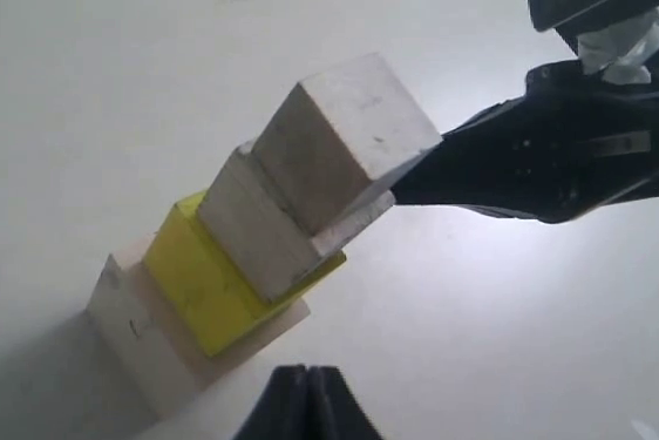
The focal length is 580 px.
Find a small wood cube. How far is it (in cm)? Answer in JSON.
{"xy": [348, 132], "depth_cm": 17.3}
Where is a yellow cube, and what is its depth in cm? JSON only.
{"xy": [199, 281], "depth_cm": 24.9}
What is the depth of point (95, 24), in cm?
43.4
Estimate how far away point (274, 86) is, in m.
0.491
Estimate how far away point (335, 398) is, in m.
0.100
